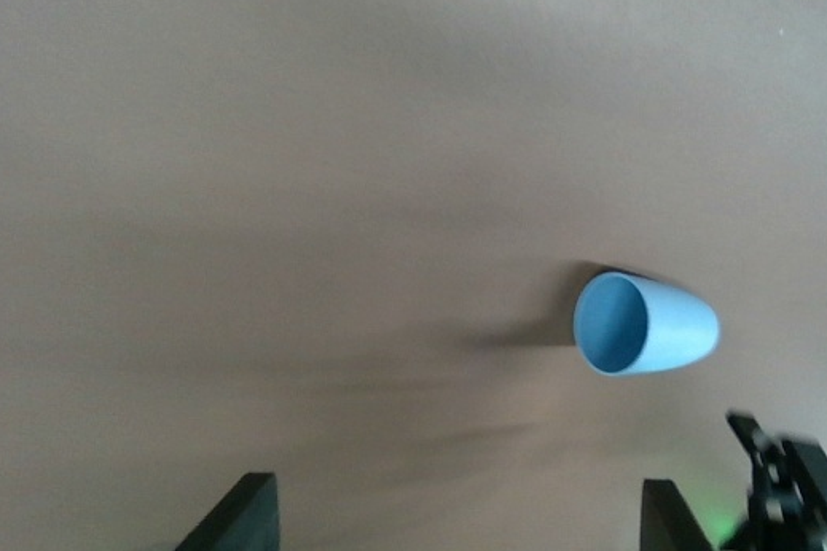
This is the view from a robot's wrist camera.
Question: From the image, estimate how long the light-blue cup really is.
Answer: 12.0 cm

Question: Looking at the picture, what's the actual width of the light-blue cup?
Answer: 6.9 cm

